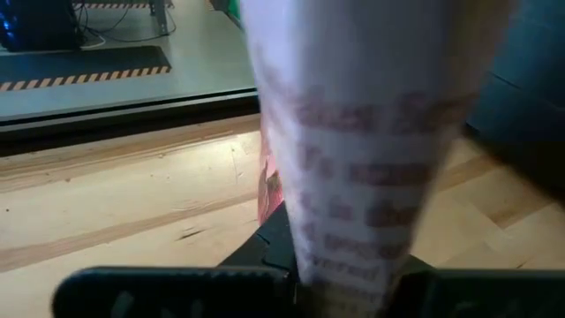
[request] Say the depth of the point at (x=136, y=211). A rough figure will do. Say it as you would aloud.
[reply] one hundred eighty-one millimetres
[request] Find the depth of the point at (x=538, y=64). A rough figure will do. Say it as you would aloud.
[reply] two hundred seventeen millimetres
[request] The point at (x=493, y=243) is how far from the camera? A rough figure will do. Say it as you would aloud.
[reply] one hundred ninety-eight millimetres
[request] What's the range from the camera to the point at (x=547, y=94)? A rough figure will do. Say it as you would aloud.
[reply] two hundred fourteen millimetres
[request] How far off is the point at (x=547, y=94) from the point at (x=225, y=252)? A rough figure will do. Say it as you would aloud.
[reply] two hundred sixty millimetres
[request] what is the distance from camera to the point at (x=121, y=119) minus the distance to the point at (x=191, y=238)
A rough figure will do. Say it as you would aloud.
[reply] sixty-three millimetres
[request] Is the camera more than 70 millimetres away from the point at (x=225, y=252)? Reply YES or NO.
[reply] YES
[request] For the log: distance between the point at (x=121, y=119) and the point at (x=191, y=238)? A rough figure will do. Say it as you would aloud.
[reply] one hundred twenty-nine millimetres
